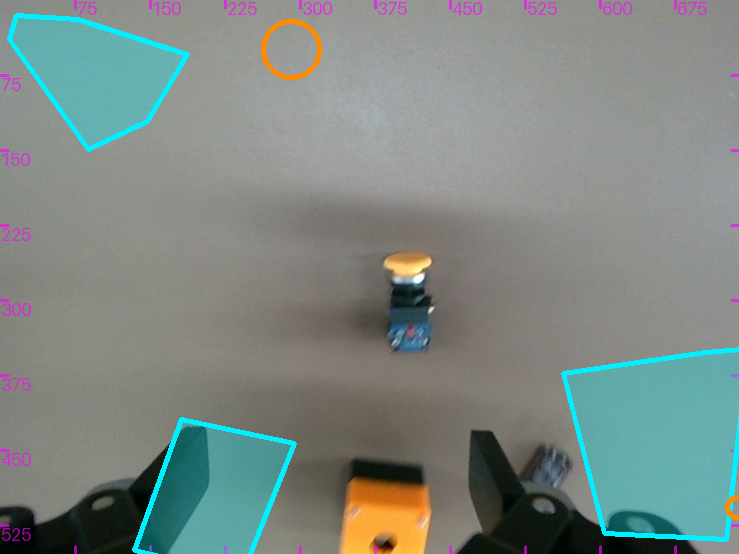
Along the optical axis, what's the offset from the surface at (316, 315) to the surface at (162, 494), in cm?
approximately -28.5 cm

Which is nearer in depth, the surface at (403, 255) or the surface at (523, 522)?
the surface at (523, 522)

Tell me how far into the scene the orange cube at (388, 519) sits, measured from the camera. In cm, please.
approximately 38.4 cm

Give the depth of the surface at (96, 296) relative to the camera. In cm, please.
approximately 40.0 cm

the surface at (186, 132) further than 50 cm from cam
no

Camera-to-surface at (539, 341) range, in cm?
approximately 40.2 cm

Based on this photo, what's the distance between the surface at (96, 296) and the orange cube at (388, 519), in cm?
approximately 32.7 cm

